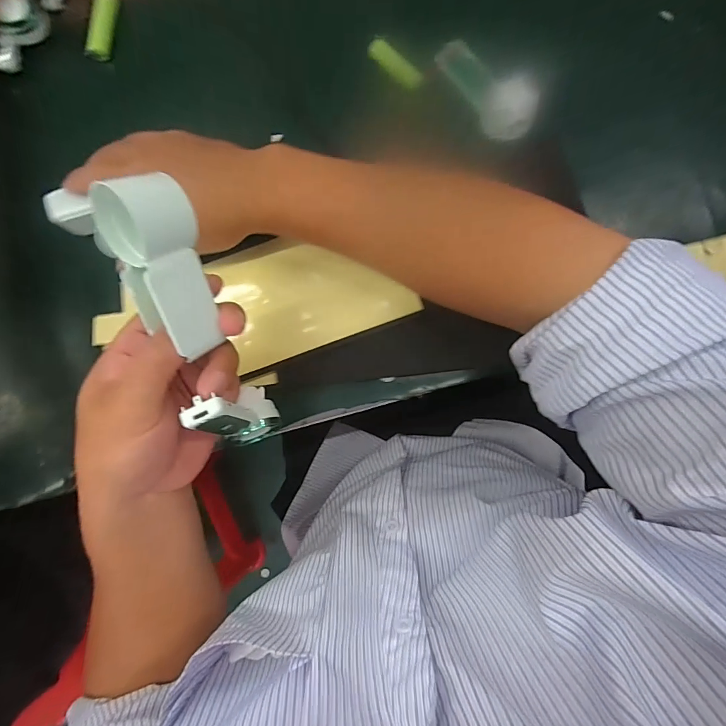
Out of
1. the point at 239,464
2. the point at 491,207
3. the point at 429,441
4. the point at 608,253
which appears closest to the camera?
the point at 608,253

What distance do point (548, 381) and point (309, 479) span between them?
337mm

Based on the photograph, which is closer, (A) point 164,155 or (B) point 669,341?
(B) point 669,341

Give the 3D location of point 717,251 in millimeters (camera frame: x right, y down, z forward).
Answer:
(291, -92, 325)

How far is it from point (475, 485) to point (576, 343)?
0.546 ft

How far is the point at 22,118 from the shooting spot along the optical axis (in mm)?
354

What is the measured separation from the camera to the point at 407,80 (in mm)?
328

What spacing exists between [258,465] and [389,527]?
805mm

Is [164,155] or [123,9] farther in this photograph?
[123,9]

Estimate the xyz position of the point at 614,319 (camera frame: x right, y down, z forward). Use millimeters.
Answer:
(121, -21, 190)

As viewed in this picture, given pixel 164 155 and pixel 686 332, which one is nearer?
pixel 686 332

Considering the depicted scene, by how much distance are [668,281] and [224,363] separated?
9.11 inches

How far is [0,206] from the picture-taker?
34.0cm

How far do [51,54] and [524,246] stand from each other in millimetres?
445

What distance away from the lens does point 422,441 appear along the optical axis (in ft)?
1.387

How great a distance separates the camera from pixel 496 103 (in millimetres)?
315

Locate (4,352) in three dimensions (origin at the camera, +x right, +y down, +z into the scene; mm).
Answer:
(-322, -10, 356)

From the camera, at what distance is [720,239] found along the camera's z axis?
0.328 m

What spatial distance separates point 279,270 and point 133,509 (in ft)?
0.666

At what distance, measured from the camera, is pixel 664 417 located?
196mm

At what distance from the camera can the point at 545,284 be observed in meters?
0.231

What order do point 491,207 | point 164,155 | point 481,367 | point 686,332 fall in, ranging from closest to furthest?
point 686,332 → point 491,207 → point 164,155 → point 481,367

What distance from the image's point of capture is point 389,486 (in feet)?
1.124
